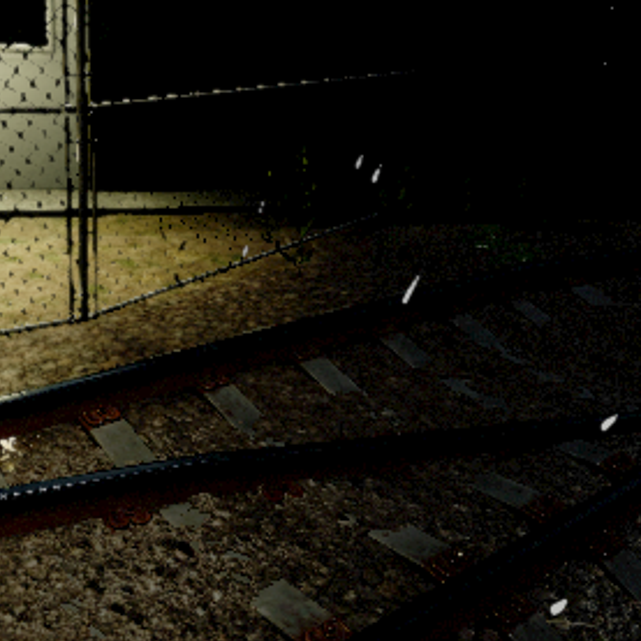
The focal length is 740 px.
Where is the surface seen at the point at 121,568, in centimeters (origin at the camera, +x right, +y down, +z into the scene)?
(-86, 106, 296)

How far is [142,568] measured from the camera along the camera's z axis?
297cm

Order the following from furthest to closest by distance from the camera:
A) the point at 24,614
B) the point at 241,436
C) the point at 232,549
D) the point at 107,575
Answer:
1. the point at 241,436
2. the point at 232,549
3. the point at 107,575
4. the point at 24,614

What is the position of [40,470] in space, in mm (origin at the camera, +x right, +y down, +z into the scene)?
(-1380, 741, 3416)

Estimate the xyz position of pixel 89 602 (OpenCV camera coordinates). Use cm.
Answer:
(-93, 113, 274)

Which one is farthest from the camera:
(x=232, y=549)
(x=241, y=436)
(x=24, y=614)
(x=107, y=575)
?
(x=241, y=436)

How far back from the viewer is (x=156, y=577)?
115 inches

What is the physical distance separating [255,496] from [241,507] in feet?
0.41

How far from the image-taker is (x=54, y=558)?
2.94 m

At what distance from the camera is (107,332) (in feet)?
16.2

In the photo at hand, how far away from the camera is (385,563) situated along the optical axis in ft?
10.6

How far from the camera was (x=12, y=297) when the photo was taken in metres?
5.58

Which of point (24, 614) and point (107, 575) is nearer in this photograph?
point (24, 614)

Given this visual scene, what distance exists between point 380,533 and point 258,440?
0.89m

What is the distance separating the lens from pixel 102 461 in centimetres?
358

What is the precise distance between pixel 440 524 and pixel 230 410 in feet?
4.36

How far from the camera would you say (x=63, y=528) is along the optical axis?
10.2ft

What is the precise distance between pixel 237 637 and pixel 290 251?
504cm

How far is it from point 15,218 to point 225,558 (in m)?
5.19

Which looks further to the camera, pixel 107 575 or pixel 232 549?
pixel 232 549

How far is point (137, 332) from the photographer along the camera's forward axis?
4964 mm

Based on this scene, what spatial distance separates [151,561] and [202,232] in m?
4.91

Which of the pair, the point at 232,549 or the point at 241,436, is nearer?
the point at 232,549
